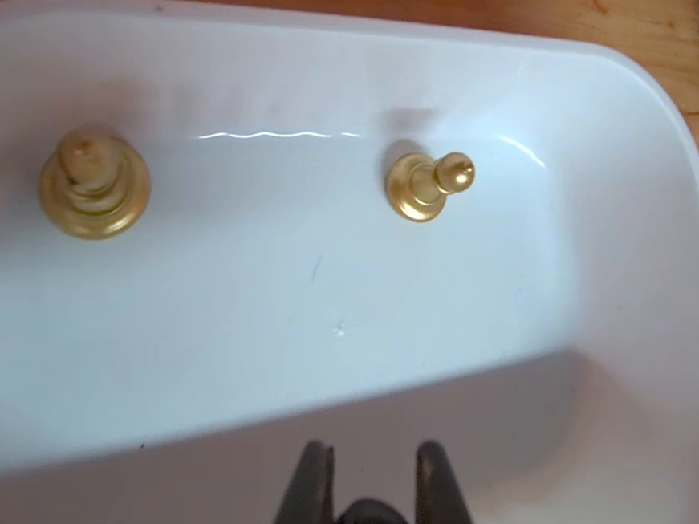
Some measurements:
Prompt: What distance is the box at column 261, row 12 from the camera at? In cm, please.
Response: roughly 12.6 centimetres

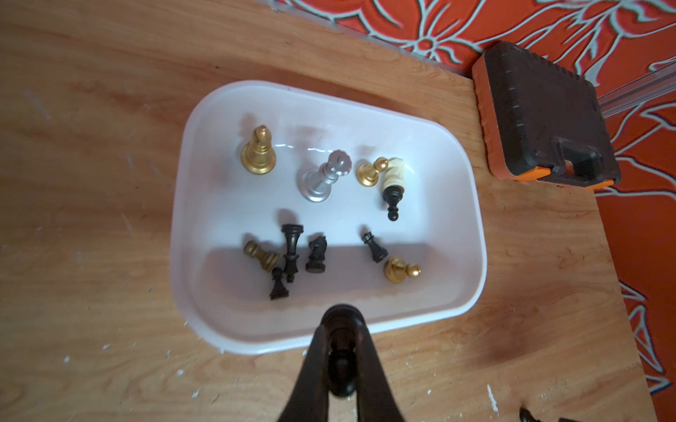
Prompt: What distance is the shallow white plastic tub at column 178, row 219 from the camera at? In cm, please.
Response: roughly 12.9 centimetres

